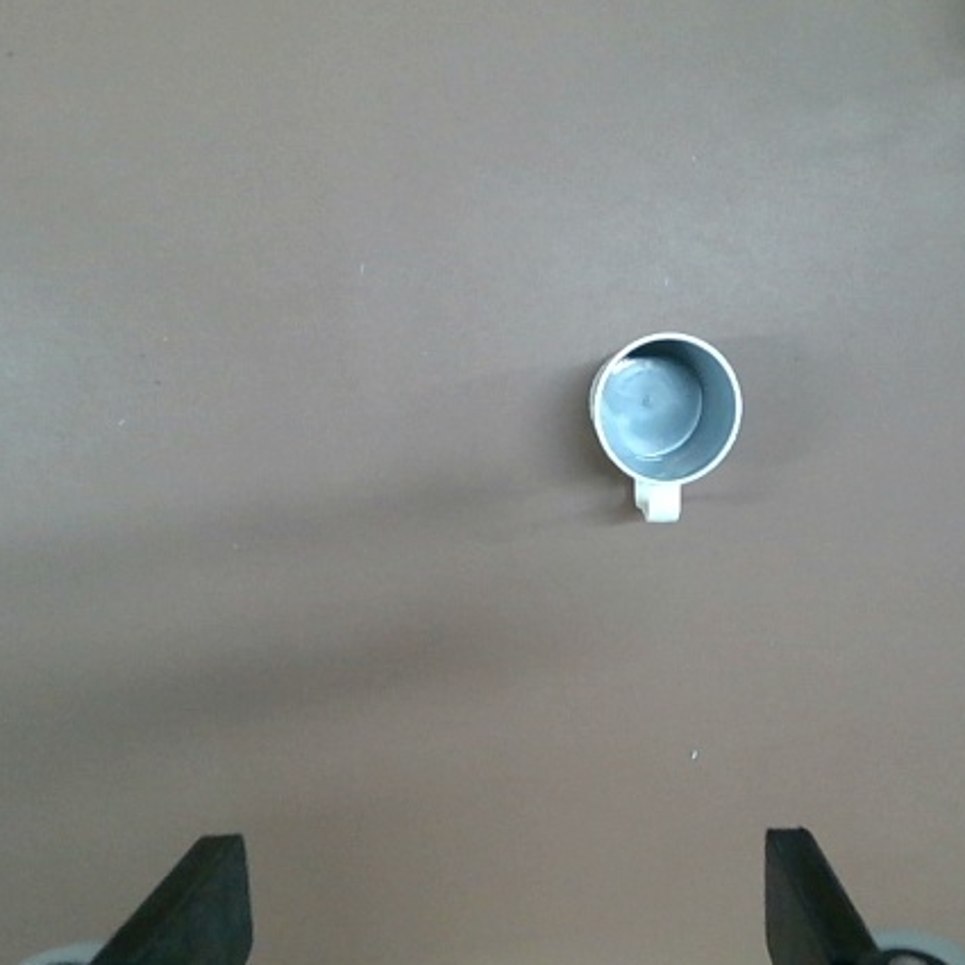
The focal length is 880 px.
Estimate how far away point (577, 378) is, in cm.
58.1
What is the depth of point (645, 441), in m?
0.584
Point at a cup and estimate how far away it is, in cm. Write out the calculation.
Location: (666, 407)
Endpoints: (609, 458), (736, 383)
Span in the image = sqrt((736 - 609)^2 + (458 - 383)^2) = 147 px
Real span: about 9.3 cm
Depth = focal length * real span / span in the image = 880 * 9.3 / 147 = 55.7 cm
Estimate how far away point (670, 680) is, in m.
0.622
